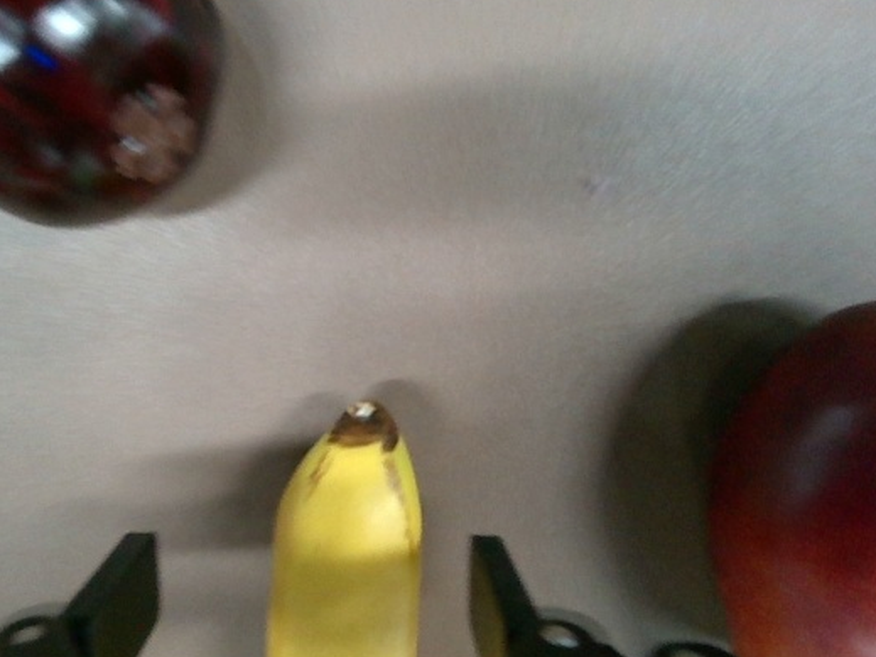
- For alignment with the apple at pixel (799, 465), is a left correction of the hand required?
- No.
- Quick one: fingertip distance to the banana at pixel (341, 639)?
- 2.2 centimetres.
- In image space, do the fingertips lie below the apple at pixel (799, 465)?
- Yes.
